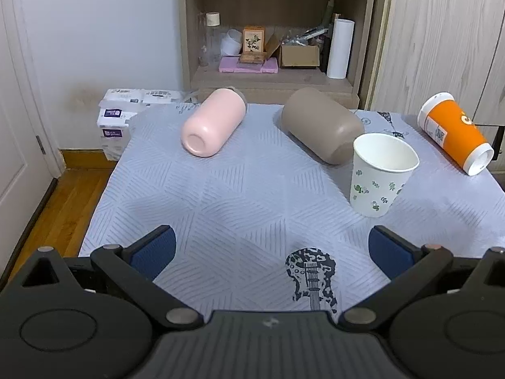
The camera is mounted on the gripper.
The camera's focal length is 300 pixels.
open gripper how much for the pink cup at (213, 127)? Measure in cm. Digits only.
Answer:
6.2
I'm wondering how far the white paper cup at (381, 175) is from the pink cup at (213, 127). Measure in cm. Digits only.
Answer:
21.5
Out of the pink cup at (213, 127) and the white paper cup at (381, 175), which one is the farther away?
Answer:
pink cup
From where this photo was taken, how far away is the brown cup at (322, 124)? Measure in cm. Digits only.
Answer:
38.6
